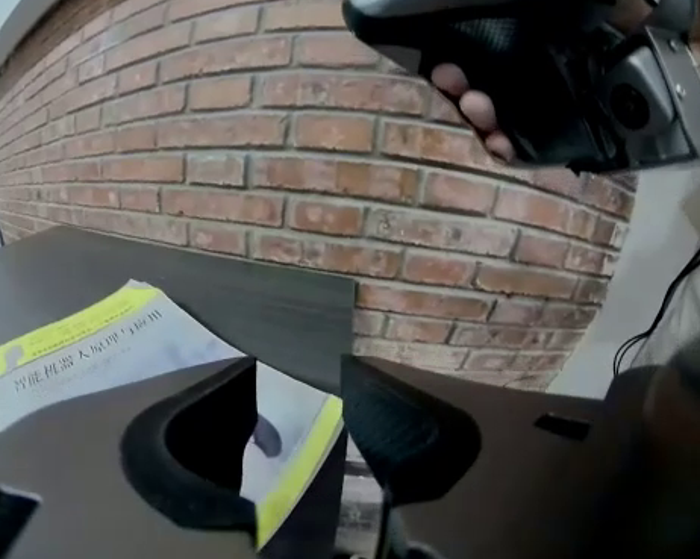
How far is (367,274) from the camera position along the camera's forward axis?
0.371 m

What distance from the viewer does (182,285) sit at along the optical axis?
0.259 m

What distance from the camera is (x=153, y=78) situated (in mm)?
208

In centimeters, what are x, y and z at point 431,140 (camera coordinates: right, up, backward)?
(11.7, 18.4, -27.8)

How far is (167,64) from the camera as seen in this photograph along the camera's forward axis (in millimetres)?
201

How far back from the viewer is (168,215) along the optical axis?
1.068ft

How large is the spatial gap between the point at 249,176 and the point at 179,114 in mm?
170

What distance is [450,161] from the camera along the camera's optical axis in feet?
0.953

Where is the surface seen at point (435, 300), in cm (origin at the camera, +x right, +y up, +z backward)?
(14.3, -3.7, -38.8)

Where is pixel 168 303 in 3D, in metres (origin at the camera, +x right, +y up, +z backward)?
(-0.186, -0.031, -0.195)

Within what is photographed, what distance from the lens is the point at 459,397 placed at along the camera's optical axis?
63mm

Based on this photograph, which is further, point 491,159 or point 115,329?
point 491,159

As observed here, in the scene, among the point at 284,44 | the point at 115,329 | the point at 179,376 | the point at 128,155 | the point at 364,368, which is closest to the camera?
the point at 179,376

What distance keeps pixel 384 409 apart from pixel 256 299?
0.770ft

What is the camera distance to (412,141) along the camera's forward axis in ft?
0.916

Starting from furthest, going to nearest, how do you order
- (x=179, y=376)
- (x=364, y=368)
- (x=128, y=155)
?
(x=128, y=155)
(x=364, y=368)
(x=179, y=376)

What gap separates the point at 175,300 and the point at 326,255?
22.5cm

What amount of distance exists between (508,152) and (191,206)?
418mm

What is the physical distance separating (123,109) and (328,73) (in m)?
0.397

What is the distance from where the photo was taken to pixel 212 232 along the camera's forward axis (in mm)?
339

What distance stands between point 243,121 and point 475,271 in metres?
0.427

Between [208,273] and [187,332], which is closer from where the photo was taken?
[187,332]
